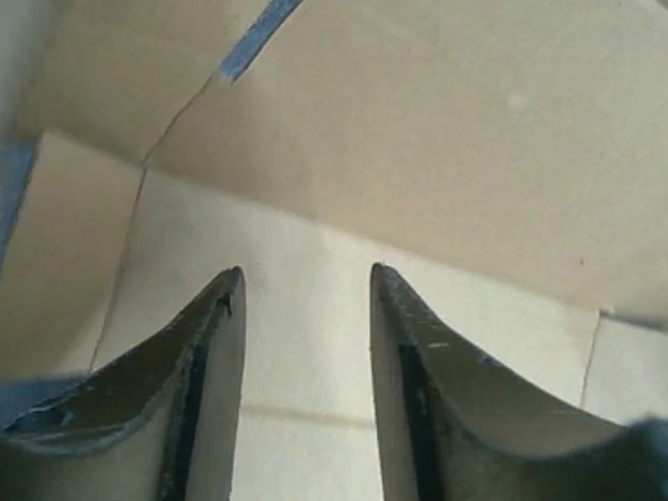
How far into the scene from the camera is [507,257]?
0.220 metres

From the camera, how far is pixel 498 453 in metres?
0.054

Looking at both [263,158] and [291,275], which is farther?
[291,275]

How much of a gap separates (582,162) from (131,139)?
11.3cm

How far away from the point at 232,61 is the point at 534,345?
0.155m

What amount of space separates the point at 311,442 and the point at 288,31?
113 mm

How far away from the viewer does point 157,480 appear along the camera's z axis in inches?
2.86

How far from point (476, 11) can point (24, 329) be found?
107mm

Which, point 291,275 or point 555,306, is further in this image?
point 555,306

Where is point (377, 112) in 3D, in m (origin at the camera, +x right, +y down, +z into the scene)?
(0.010, -0.031, 0.156)

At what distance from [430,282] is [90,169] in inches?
4.33

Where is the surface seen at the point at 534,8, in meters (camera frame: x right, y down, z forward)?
(0.039, -0.047, 0.135)

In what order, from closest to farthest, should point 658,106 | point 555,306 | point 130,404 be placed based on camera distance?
point 130,404, point 658,106, point 555,306

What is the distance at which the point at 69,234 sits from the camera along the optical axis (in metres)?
0.141

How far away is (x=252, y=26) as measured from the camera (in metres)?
0.128

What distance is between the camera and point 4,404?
0.158 meters

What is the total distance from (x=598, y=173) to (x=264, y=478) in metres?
0.119

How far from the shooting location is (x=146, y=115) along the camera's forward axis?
0.469 feet

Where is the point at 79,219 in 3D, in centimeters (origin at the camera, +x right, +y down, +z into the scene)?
(-5.2, -0.6, 14.3)

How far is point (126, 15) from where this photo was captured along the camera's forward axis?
12.0 cm

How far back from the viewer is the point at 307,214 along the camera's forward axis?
0.186 metres

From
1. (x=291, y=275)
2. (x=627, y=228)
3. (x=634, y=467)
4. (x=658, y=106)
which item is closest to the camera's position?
(x=634, y=467)

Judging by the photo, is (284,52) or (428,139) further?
(428,139)
